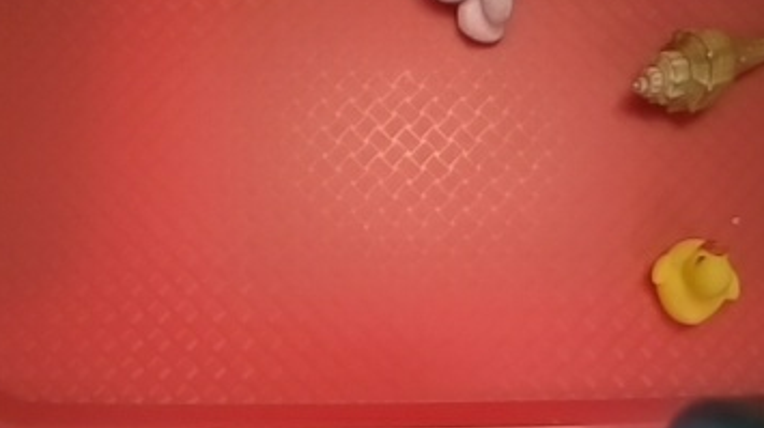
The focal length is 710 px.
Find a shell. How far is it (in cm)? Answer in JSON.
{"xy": [698, 69], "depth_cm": 29.4}
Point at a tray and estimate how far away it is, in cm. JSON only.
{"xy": [285, 265], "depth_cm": 29.9}
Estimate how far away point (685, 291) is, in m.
0.291
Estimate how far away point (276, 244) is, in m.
0.299
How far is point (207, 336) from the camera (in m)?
0.296
